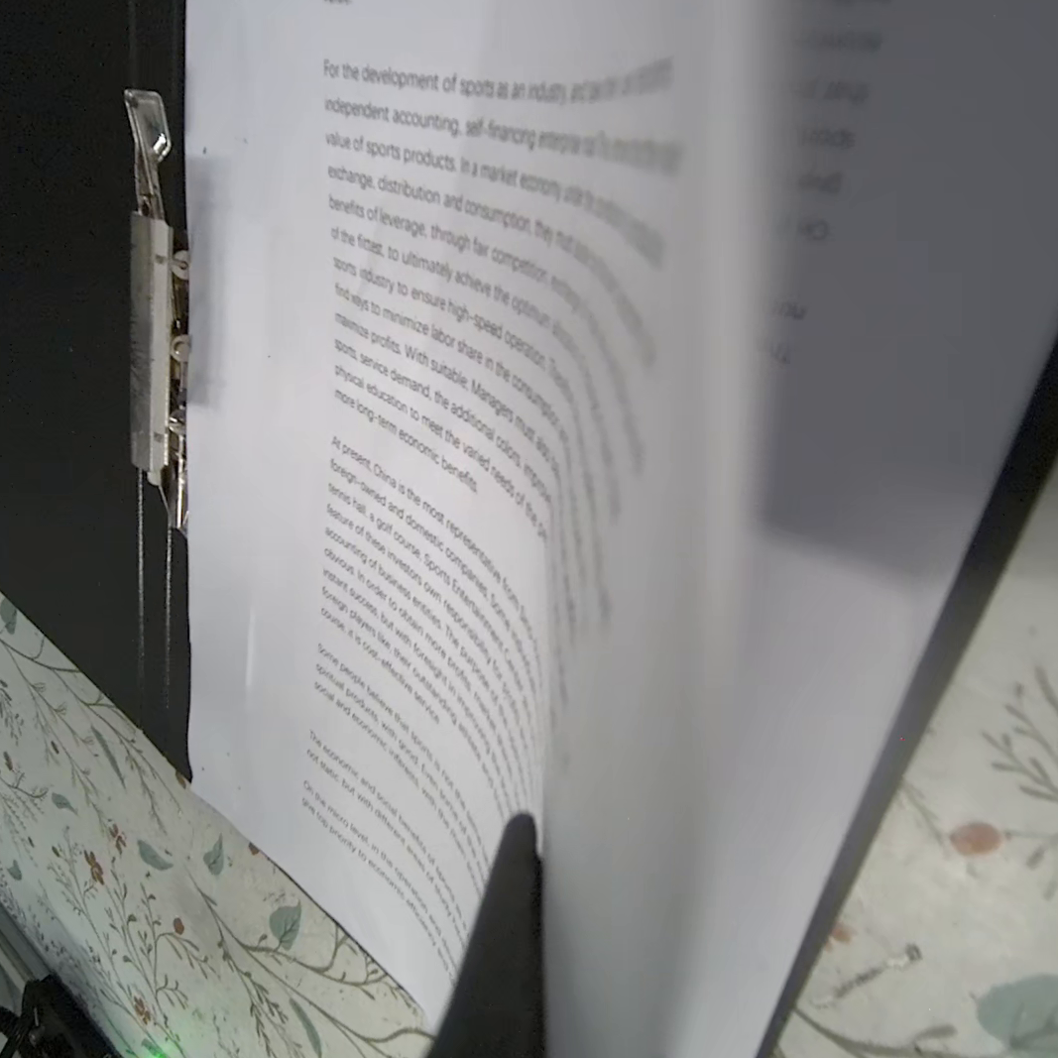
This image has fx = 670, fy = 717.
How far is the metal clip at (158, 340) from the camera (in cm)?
19.9
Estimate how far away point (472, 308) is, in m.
0.154
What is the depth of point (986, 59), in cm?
9.7
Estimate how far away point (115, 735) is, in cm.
31.1
